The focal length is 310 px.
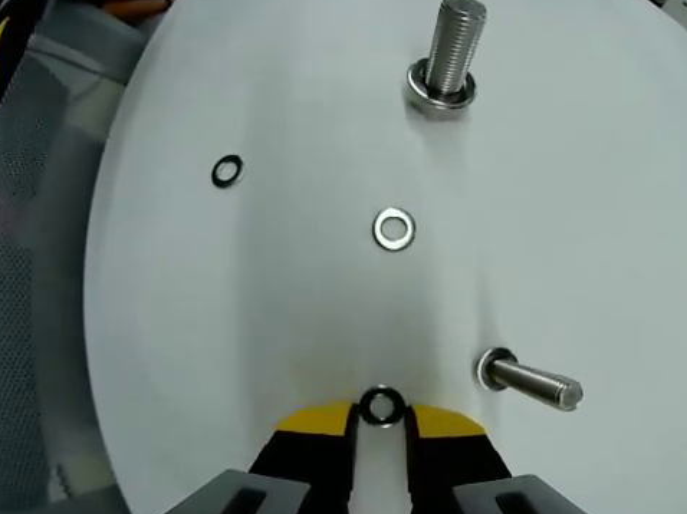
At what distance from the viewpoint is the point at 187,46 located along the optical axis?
179mm

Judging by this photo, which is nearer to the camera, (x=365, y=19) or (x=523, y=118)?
(x=523, y=118)

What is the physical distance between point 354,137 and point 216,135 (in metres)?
0.078

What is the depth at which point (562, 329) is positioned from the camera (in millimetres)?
114

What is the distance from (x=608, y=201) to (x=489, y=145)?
0.081 m

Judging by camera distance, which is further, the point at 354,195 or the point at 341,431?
the point at 354,195

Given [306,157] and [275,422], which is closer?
[275,422]

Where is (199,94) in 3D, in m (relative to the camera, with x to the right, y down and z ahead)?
(-0.095, -0.106, 0.162)

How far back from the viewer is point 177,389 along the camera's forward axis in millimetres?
125

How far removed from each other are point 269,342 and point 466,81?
157mm

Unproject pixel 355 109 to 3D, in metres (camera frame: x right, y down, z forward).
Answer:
(0.005, -0.077, 0.146)

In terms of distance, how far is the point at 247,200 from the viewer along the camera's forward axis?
14.1 cm

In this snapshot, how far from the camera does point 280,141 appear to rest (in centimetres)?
14.6

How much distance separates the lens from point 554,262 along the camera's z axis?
121 mm

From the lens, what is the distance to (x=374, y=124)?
0.471ft

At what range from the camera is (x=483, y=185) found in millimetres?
132

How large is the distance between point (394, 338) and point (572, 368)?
3.59 inches

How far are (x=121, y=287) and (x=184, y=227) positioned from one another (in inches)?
2.17

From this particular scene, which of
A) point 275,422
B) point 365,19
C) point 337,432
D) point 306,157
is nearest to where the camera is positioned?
point 337,432

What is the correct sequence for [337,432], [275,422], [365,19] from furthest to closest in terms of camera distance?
[365,19] > [275,422] > [337,432]

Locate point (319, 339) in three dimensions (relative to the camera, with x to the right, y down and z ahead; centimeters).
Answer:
(-1.0, 3.4, 12.4)

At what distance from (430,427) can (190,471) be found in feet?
0.420

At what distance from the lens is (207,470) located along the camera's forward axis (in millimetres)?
115
